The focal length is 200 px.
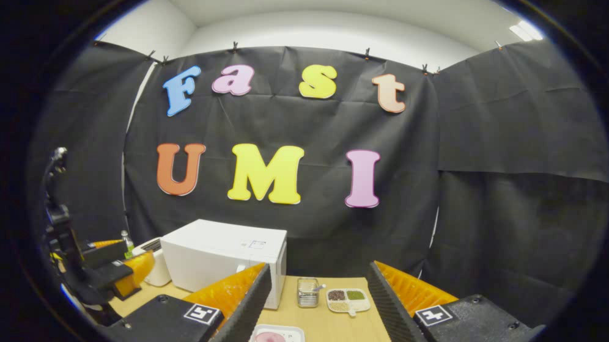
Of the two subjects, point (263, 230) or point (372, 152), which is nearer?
point (263, 230)

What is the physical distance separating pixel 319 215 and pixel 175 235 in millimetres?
664

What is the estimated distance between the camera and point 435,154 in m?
0.938

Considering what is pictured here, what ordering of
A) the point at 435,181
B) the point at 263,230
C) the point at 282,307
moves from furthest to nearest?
1. the point at 435,181
2. the point at 263,230
3. the point at 282,307

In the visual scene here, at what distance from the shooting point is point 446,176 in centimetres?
86.8

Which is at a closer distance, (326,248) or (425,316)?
(425,316)

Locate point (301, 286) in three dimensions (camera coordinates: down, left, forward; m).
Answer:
(0.490, 0.020, 0.619)

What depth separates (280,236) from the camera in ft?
2.359

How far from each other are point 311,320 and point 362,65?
4.861ft

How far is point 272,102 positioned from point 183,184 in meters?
0.665

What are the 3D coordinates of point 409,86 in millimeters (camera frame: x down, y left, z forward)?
(-634, -648, 1003)

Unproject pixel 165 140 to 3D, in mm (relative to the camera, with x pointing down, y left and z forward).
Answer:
(-203, 731, 828)

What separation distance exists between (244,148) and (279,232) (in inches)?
19.73

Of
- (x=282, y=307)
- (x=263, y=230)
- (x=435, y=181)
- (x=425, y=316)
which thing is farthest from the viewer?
(x=435, y=181)

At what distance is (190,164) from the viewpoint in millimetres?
884

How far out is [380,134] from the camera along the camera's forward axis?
972mm

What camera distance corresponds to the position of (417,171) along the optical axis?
948 millimetres

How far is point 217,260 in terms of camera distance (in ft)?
1.596

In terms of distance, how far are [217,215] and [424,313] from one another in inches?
39.52

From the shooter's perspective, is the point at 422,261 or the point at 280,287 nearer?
the point at 280,287

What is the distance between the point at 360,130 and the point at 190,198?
957 millimetres

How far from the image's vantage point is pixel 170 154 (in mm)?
847

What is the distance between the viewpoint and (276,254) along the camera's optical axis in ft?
1.763
